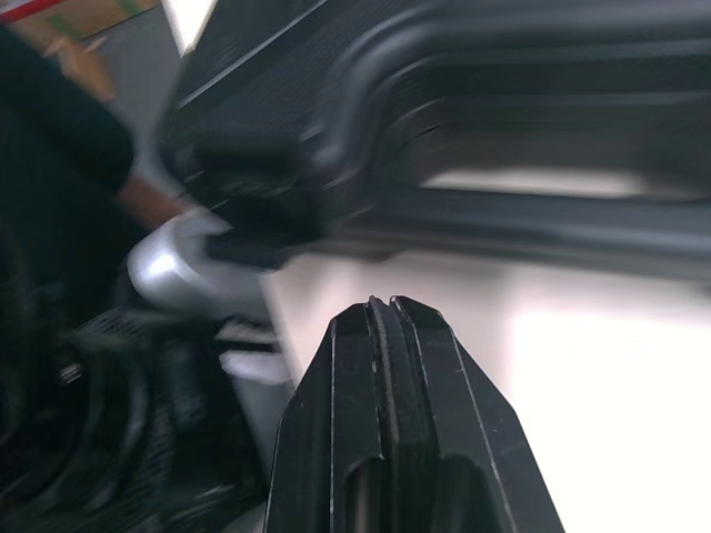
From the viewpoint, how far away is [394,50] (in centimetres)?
11.4

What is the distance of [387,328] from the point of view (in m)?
0.075

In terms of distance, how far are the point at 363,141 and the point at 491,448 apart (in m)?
0.084

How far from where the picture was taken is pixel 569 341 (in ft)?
0.404

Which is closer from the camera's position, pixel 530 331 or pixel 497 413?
pixel 497 413

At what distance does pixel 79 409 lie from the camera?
0.190 m

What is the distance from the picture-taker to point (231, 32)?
13.3cm

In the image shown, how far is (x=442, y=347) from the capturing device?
0.071 m

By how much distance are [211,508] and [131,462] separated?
61mm

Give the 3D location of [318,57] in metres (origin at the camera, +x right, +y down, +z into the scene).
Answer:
(-0.010, -0.057, 0.116)

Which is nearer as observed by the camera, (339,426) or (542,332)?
(339,426)

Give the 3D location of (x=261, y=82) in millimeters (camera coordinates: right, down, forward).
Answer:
(-27, -53, 122)

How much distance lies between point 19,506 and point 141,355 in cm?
7.9

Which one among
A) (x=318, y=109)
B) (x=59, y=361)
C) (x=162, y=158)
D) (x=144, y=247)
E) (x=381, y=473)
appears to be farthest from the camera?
(x=144, y=247)

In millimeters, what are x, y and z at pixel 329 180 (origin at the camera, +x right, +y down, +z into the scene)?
(-7, -23, 113)

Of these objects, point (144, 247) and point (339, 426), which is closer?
point (339, 426)

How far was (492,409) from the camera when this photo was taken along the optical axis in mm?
62

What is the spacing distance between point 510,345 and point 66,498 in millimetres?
200

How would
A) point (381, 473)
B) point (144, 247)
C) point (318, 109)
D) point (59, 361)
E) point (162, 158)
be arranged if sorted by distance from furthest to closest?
point (144, 247), point (59, 361), point (162, 158), point (318, 109), point (381, 473)

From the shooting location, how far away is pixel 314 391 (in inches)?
2.55

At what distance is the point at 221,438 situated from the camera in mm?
255

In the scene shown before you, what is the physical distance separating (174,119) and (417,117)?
0.240 feet
